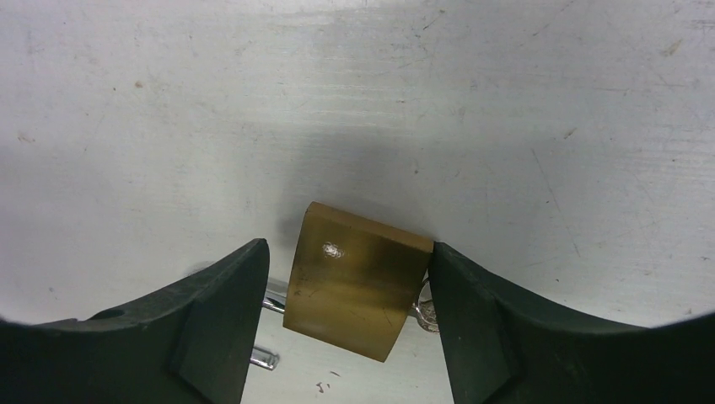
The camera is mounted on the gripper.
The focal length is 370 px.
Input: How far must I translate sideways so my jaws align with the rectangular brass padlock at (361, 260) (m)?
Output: 0.005 meters right
